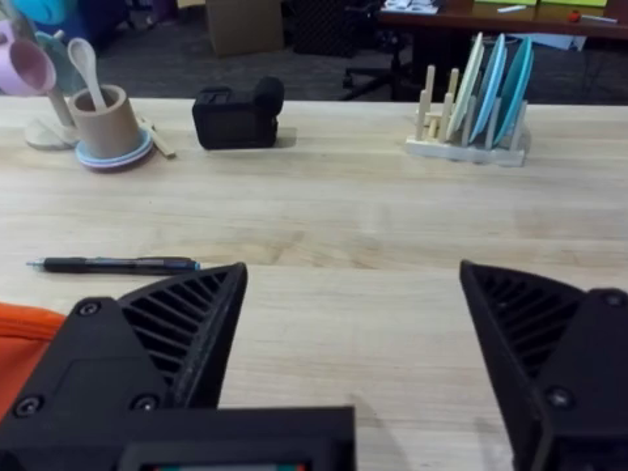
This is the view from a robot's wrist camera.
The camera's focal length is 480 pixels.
Find the depth of the point at x=198, y=215. Answer in inches. Digits only.
18.5
Give me the range from the camera to the point at x=438, y=305. Answer in inches. Digits only.
14.5
Which is nearer in depth, the point at x=593, y=97 or the point at x=68, y=92?
point at x=68, y=92
Estimate depth: the point at x=315, y=54. Answer in inches. Digits only.
125.9
What's the range from the camera to the point at x=372, y=255? Answer in inches. Digits only.
16.3
From the camera, how far is the point at x=616, y=221? Answer in inches. Digits only.
16.9
Distance of the point at x=68, y=92 relative to the point at x=438, y=305? Answer in inches. Digits only.
19.3
